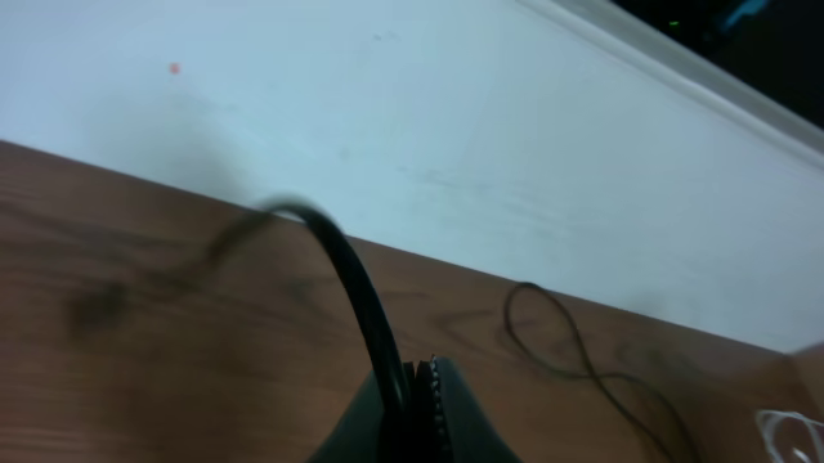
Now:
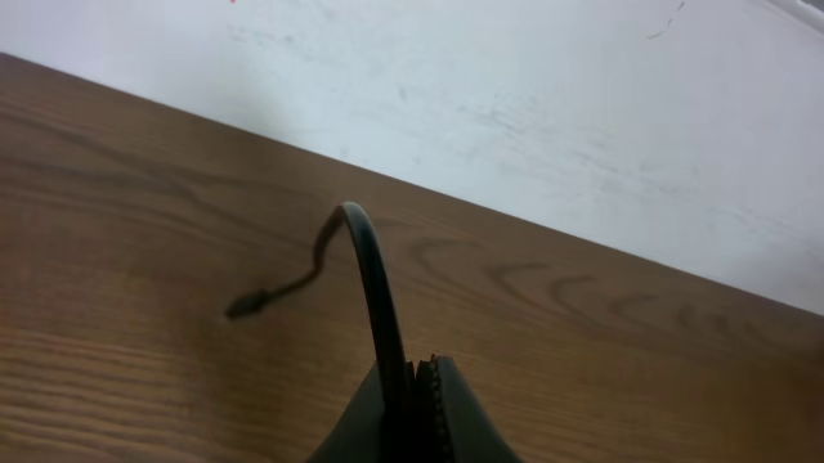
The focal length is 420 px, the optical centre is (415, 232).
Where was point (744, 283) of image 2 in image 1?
[674, 317]
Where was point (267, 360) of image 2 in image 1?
[209, 430]
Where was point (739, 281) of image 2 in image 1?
[669, 315]
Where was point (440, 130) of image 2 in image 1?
[383, 188]
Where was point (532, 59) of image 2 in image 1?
[463, 125]
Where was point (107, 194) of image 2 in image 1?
[36, 263]
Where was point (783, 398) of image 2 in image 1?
[715, 424]
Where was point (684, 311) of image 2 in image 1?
[622, 348]
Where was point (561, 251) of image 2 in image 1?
[505, 297]
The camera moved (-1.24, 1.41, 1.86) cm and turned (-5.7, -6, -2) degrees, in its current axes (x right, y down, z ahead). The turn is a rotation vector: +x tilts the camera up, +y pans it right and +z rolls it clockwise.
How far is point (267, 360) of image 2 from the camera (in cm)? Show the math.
In image 1: (209, 430)
Lens distortion: small
Without the rotation = (209, 430) rotated by (5.7, 6, 2) degrees = (262, 368)
Disparity in y = 368 - 360 = 8 px, too small to triangulate
Depth ≈ 39.0 cm
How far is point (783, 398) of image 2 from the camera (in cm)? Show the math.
In image 1: (715, 424)
Lens distortion: small
Without the rotation = (715, 424) rotated by (5.7, 6, 2) degrees = (765, 400)
Disparity in x = 765 - 783 = -18 px
Pixels from centre = 765 - 415 = 350 px
Depth = (focal length * move right - pixels from centre * move ahead) / disparity = (420 * (-1.24) - 350 * 1.86) / (-18) = (-520.8 - 651) / (-18) = -1171.8 / (-18) = 65.1 cm
